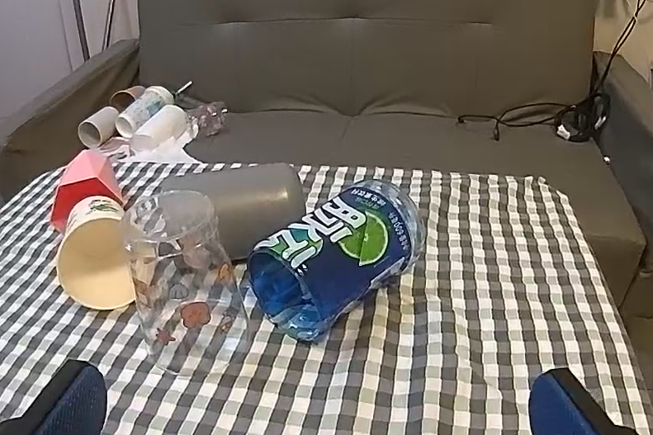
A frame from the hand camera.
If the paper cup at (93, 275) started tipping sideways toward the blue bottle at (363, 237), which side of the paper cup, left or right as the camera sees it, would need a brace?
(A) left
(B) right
(B) right

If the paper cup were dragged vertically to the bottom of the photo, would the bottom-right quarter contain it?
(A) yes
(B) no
(B) no

